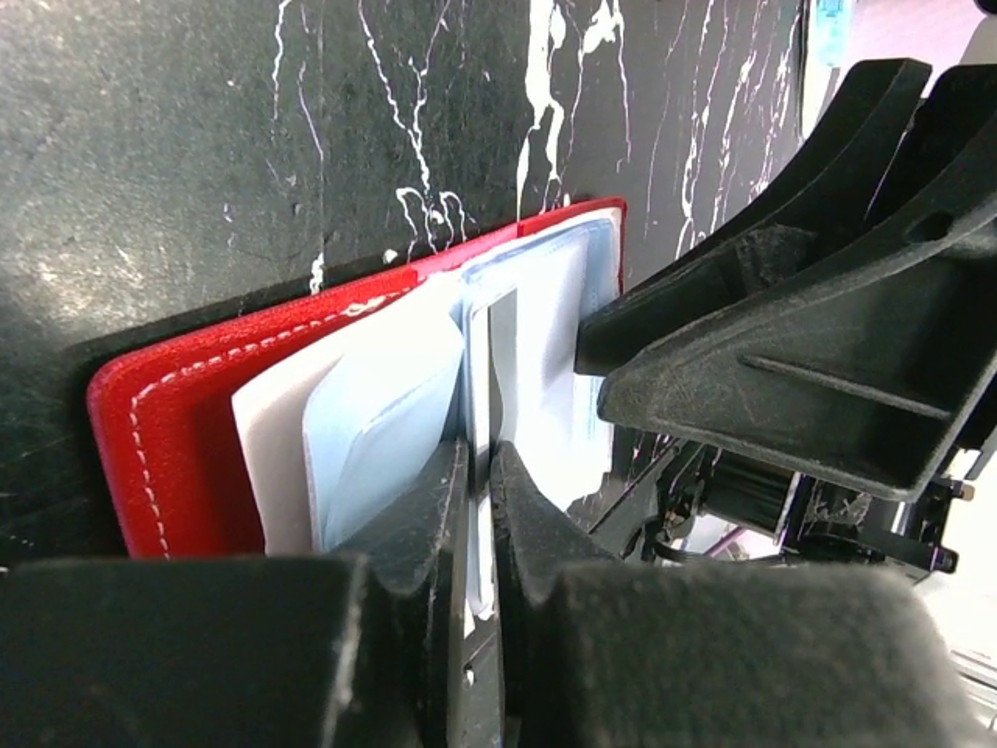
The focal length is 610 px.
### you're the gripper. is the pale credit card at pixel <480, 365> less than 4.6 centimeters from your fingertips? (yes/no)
yes

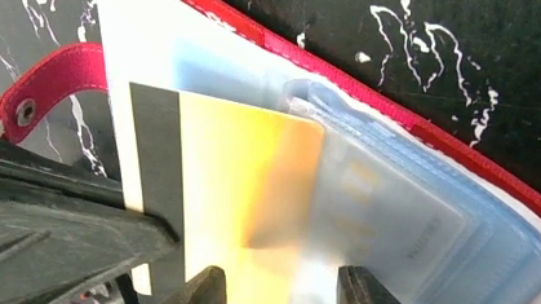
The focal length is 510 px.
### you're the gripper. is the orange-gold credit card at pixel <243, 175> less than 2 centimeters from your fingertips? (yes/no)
no

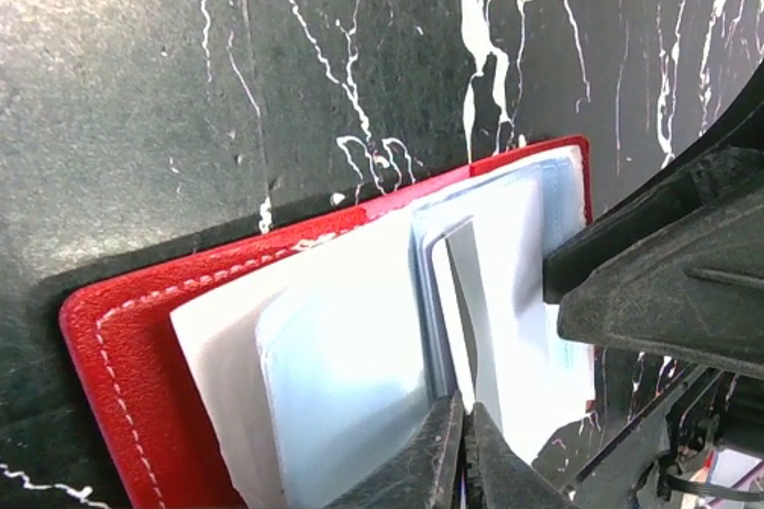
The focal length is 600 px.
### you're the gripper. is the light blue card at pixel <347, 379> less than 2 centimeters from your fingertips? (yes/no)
no

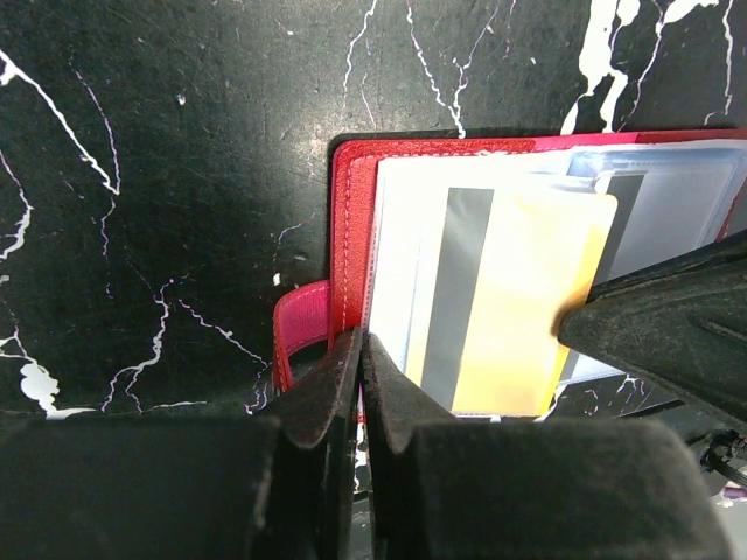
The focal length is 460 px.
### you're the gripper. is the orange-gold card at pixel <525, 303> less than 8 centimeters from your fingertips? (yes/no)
yes

